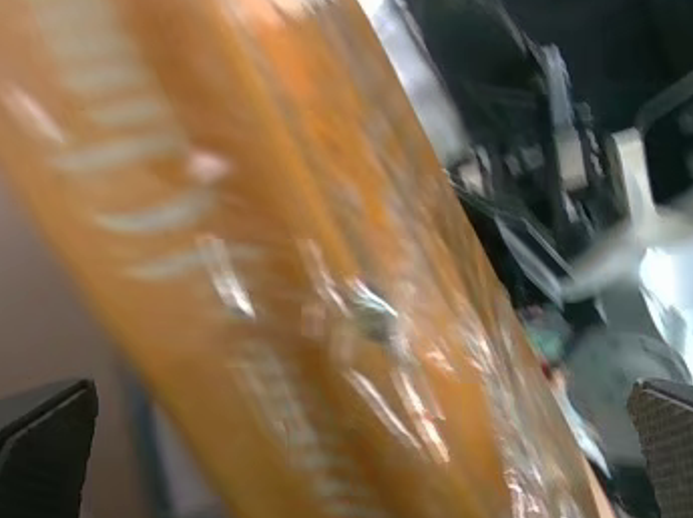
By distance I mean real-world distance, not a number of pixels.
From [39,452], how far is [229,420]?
0.022 m

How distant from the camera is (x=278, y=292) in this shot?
6.8 cm

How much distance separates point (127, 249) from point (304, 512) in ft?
0.092

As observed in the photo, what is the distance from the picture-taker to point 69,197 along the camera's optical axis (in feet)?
0.225

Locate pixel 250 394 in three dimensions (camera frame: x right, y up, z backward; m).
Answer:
(-0.009, -0.012, -0.069)

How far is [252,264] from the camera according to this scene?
0.068 meters

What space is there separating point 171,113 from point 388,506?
0.040m

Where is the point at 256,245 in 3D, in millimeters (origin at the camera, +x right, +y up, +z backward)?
(-8, 1, -69)

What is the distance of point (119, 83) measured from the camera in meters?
0.068

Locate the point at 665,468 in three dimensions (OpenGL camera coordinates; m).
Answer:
(0.038, -0.025, -0.095)

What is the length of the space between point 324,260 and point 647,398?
54mm

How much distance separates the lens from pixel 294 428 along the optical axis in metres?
0.069

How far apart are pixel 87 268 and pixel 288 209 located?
0.063 ft

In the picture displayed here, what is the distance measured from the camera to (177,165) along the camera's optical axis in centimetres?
6.8

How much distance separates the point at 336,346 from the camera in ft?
0.226

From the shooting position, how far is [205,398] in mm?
70

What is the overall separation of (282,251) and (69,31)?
0.026 meters

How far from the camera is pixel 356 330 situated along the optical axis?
0.230ft
